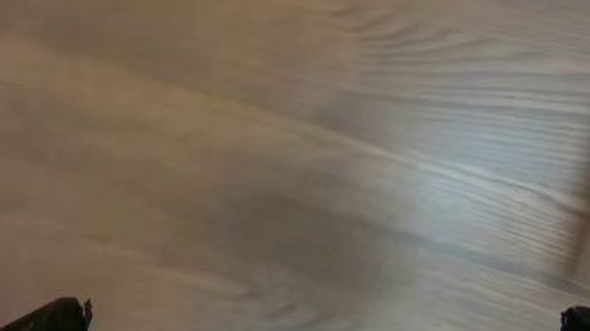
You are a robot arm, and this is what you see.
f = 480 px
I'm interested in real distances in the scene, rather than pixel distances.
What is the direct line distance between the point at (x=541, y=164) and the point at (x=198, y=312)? roughly 34.3 cm
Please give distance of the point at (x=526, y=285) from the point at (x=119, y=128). roughly 40.9 cm
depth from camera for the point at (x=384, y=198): roughly 44.0 cm
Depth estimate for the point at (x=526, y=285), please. roughly 41.6 cm
